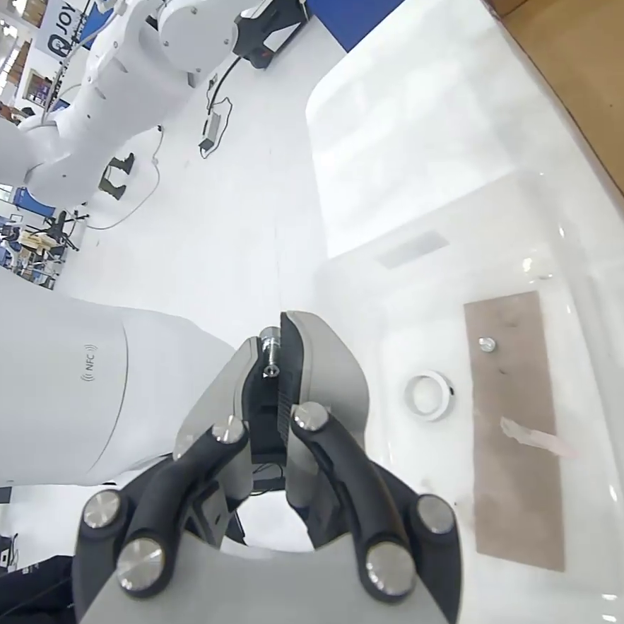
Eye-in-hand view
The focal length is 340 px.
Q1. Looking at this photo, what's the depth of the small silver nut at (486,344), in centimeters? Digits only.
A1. 30.0

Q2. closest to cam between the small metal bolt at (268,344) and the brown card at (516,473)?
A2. small metal bolt

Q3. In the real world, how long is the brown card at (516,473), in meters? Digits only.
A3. 0.216

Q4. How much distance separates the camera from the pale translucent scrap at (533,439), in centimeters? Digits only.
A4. 26.1

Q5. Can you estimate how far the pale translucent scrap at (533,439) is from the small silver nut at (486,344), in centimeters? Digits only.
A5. 8.5

